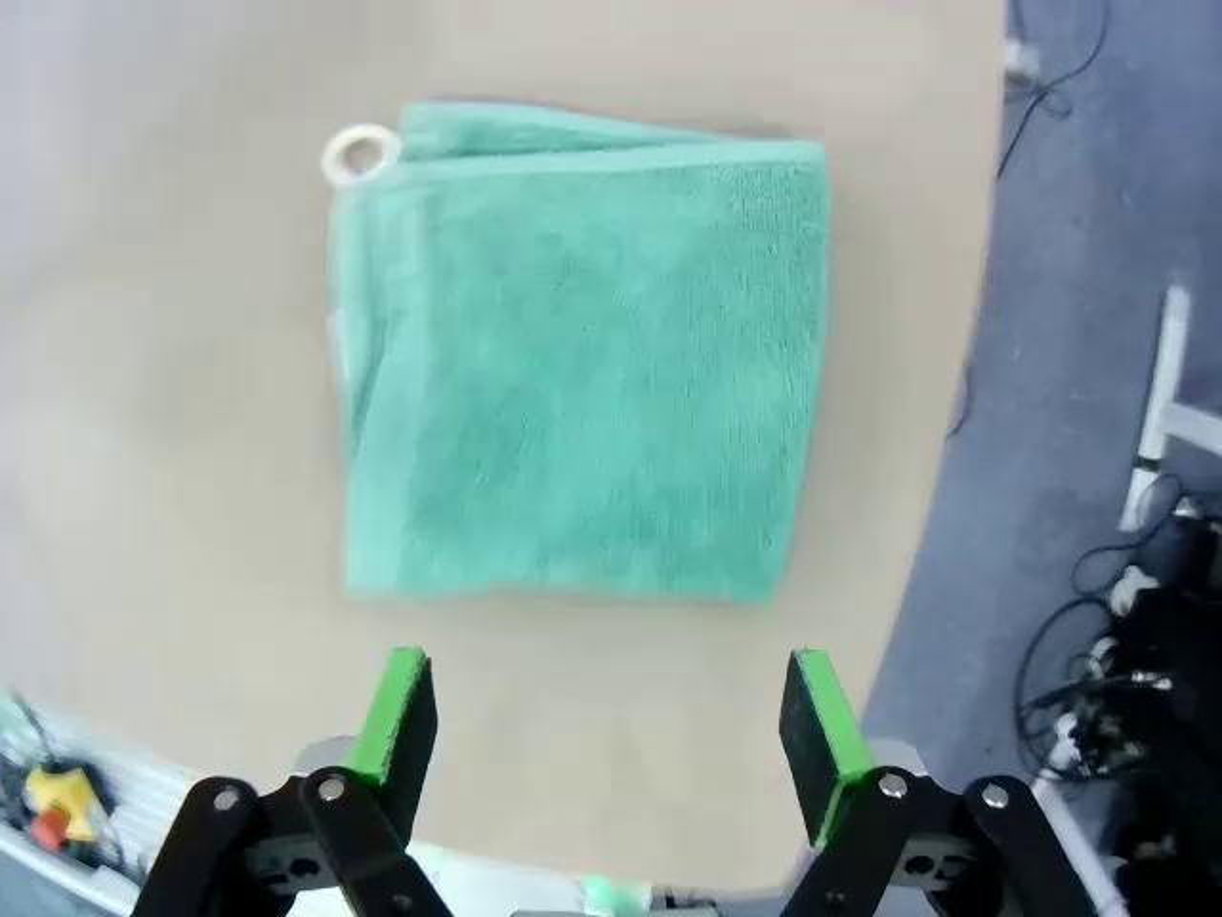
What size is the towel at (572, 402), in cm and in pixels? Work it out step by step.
True span ≈ 18.4 cm
Opposite edges: (569, 590), (577, 114)
Span in pixels = sqrt((577 - 569)^2 + (590 - 114)^2) = 476 px
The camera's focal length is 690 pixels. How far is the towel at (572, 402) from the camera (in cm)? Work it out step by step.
Distance from the camera = focal length * true span / span in pixels = 690 * 18.4 / 476 = 26.7 cm
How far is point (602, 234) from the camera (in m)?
0.237
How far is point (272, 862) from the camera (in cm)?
8.3
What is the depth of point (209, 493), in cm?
29.8
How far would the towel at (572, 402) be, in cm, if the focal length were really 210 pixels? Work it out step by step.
Distance from the camera = focal length * true span / span in pixels = 210 * 18.4 / 476 = 8.1 cm
